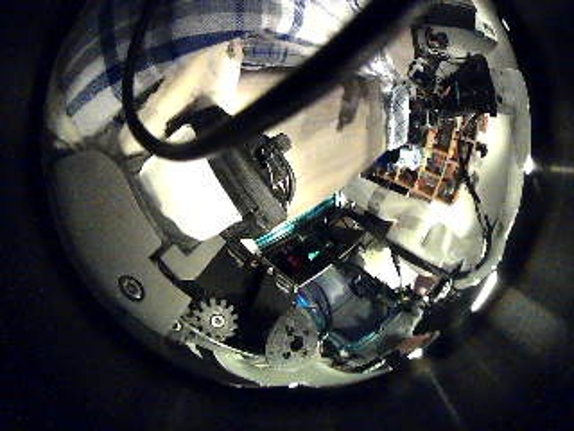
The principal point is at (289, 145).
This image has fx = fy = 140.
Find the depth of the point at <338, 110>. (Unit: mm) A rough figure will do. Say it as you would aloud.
two hundred forty-seven millimetres

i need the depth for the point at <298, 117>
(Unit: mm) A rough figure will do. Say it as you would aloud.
two hundred six millimetres

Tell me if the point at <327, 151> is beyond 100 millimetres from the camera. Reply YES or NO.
YES

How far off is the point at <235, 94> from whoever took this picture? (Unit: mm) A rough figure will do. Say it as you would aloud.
one hundred fifty-one millimetres

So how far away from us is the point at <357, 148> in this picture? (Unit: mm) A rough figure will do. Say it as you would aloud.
three hundred seventeen millimetres

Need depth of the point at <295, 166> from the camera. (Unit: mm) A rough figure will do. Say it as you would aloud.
two hundred twenty-seven millimetres

